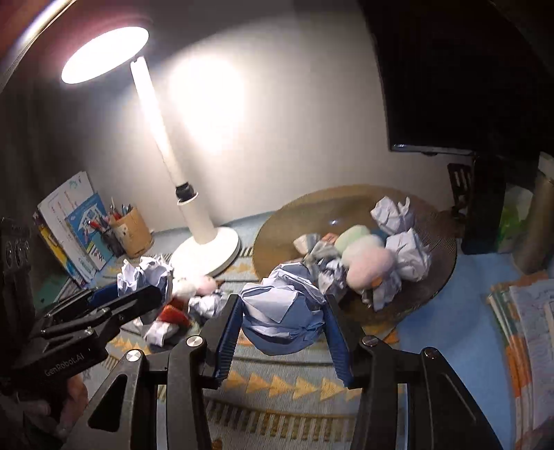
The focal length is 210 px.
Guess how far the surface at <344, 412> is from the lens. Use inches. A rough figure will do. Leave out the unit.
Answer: 6
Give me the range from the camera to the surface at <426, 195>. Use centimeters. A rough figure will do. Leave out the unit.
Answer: 34
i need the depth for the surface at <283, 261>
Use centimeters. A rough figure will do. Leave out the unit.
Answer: 32
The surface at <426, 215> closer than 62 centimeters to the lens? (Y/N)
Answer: Y
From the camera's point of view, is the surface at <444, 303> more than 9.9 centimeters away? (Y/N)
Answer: Y
